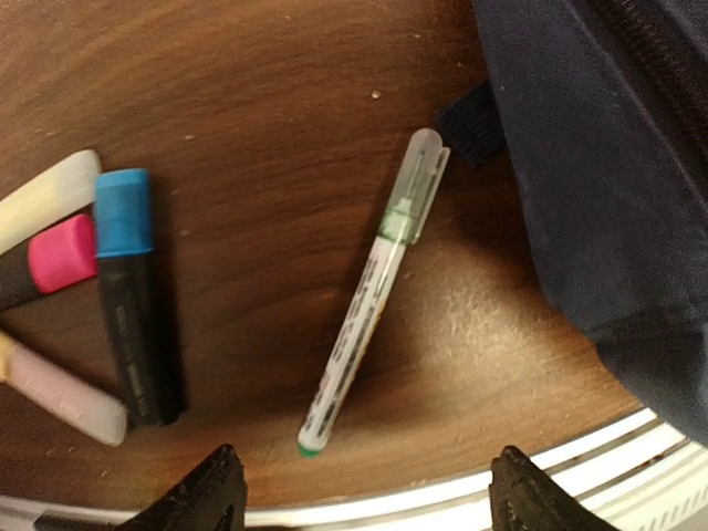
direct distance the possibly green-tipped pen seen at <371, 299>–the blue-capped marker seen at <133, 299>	9 centimetres
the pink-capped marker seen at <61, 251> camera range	12 centimetres
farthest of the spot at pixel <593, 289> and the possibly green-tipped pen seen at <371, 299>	The possibly green-tipped pen seen at <371, 299>
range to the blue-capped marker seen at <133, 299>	12 centimetres
